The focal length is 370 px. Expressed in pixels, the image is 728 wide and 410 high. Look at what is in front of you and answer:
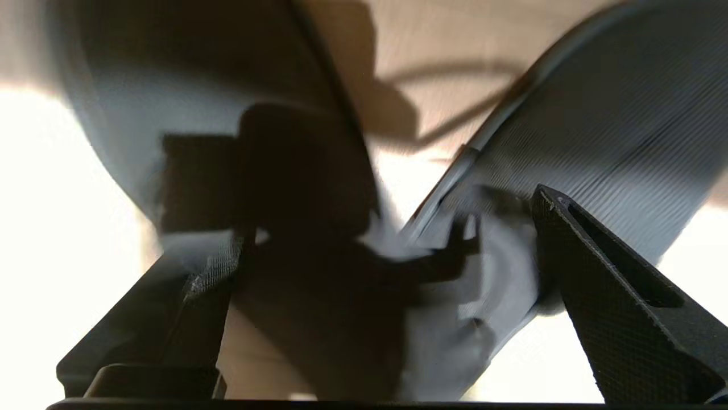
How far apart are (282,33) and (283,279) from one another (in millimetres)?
106

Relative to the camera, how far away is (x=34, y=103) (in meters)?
0.140

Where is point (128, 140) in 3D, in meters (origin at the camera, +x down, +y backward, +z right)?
(-0.026, -0.145, -0.094)

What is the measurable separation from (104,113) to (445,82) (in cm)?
14.4

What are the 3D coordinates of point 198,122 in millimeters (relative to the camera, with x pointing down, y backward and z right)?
(-33, -147, -67)

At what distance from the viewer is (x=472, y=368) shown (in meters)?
0.182

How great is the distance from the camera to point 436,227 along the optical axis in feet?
0.552

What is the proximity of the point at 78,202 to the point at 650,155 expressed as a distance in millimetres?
255

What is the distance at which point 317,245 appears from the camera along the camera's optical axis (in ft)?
0.547

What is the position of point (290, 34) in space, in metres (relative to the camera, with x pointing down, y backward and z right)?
(-0.070, -0.151, -0.031)

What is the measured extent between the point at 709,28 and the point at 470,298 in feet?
0.523

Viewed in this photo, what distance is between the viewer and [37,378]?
0.595ft

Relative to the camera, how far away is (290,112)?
0.506ft

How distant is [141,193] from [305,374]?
0.361 feet

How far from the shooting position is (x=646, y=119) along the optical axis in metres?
0.160

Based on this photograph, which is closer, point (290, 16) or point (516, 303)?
point (290, 16)

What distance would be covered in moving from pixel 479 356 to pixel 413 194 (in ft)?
0.288

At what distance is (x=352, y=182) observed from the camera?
0.540ft

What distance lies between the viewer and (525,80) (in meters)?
0.170
